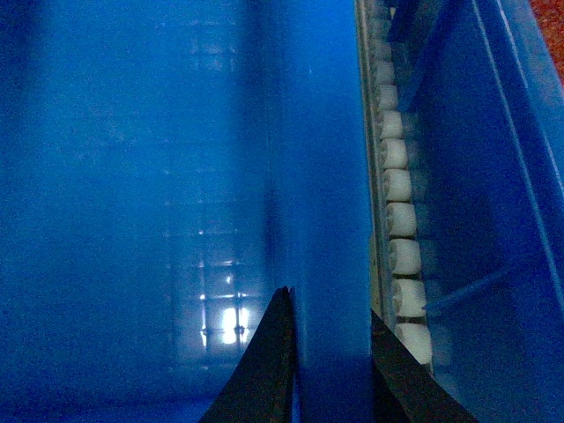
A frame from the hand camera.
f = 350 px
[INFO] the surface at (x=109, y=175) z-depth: 24.5 cm
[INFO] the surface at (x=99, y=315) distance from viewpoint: 22.5 cm
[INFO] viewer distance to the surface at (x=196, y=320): 22.7 cm
